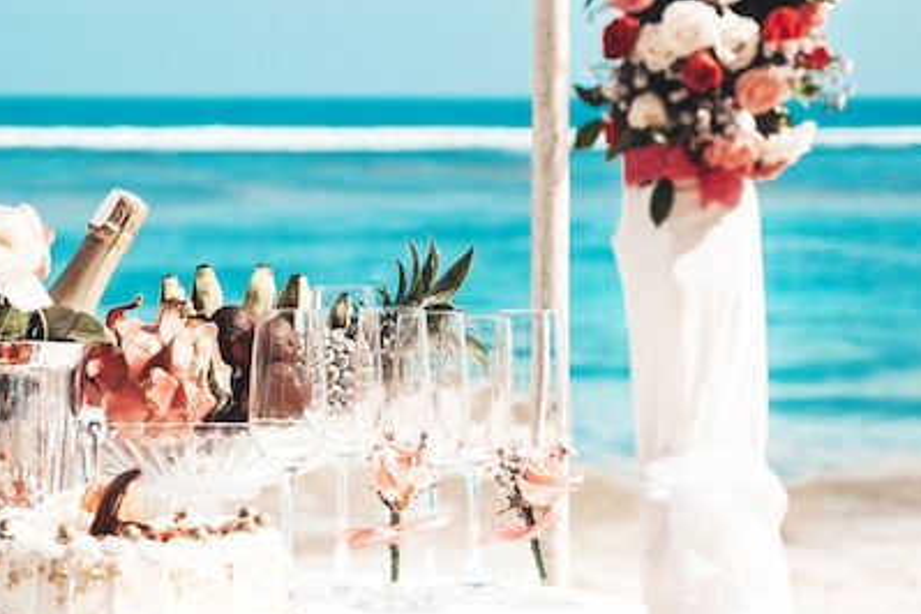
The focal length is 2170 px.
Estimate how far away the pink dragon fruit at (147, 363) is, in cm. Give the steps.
Opposite edges: (83, 369), (228, 369)
True size ≈ 18.5 cm
Size in pixels = 228 - 83 = 145 px
Depth = focal length * true size / size in pixels = 2170 * 18.5 / 145 = 276.9 cm
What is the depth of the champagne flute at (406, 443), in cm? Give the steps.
Opposite edges: (400, 306), (400, 579)
True size ≈ 32.2 cm
Size in pixels = 579 - 306 = 273 px
Depth = focal length * true size / size in pixels = 2170 * 32.2 / 273 = 255.9 cm
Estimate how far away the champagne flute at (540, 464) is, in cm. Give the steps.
Opposite edges: (544, 309), (542, 583)
True size ≈ 32.3 cm
Size in pixels = sqrt((544 - 542)^2 + (583 - 309)^2) = 274 px
Depth = focal length * true size / size in pixels = 2170 * 32.3 / 274 = 255.8 cm
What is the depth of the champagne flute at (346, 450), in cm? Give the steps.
Opposite edges: (342, 285), (349, 578)
True size ≈ 34.9 cm
Size in pixels = sqrt((349 - 342)^2 + (578 - 285)^2) = 293 px
Depth = focal length * true size / size in pixels = 2170 * 34.9 / 293 = 258.5 cm
